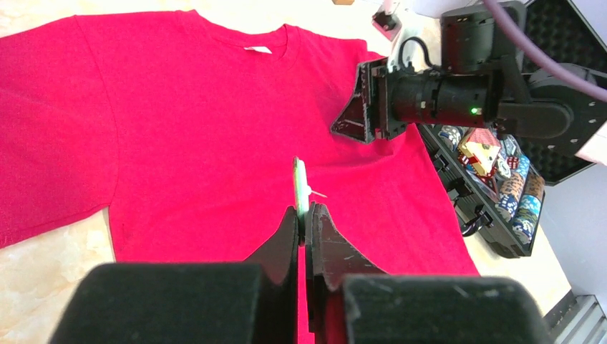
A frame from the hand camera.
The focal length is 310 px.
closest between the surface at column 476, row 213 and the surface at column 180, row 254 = The surface at column 180, row 254.
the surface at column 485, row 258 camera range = 54.4 centimetres.
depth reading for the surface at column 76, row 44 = 32.6 centimetres.
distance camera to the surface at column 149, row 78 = 35.3 centimetres.
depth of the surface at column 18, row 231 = 25.0 centimetres.
